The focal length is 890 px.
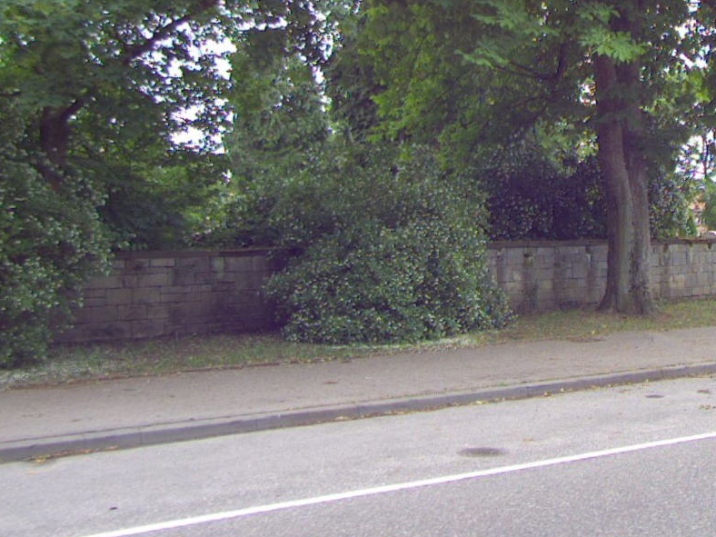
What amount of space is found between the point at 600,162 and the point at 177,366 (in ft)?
29.4

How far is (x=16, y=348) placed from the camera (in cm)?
1156

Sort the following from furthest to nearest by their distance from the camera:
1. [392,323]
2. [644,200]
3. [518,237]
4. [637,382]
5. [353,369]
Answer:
[644,200] > [518,237] > [392,323] > [353,369] > [637,382]

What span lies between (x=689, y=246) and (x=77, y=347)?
13.0 metres

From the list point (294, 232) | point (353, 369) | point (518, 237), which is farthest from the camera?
point (518, 237)

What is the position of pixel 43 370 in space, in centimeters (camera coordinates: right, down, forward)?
(-342, 105, 1027)

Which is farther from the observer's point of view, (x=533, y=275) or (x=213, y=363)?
(x=533, y=275)

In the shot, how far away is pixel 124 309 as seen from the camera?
1399cm

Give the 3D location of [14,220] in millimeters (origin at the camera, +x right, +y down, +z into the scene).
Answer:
(-3950, -556, 10789)

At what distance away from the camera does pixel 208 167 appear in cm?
1761

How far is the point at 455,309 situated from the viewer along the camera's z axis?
45.4 ft

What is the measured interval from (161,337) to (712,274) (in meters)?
12.5

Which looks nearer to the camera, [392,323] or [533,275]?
[392,323]

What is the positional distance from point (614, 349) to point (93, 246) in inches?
258

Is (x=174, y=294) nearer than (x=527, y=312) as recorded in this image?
Yes

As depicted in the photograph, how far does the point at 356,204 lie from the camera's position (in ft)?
45.3

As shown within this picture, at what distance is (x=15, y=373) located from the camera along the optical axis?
10.1 m

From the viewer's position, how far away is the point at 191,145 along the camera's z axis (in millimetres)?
17223

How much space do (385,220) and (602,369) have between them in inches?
183

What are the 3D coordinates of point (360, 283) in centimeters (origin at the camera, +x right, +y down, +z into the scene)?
(6, 21, 1269)

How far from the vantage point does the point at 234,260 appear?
48.3 feet

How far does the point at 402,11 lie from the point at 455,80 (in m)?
8.42

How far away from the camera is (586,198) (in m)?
18.8
